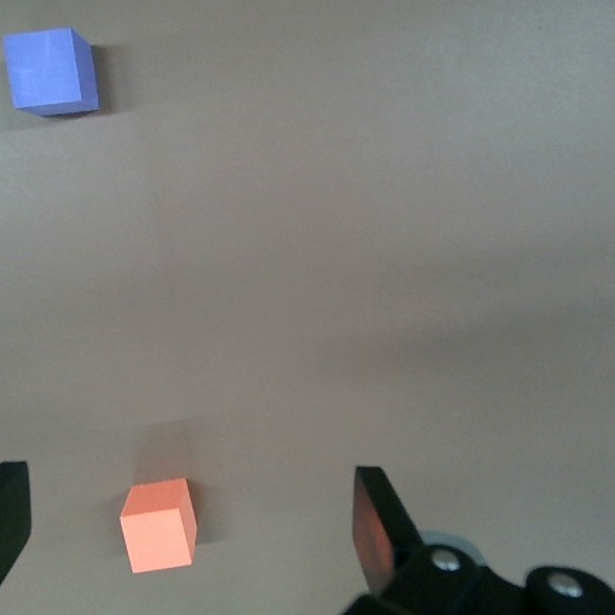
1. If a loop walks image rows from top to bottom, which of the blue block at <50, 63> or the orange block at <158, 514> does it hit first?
the blue block
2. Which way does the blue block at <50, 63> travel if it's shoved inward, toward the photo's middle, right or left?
right
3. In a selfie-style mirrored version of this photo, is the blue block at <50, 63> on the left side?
no
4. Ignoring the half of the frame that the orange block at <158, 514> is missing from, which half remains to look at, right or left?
left
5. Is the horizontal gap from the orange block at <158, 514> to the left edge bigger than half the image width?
no
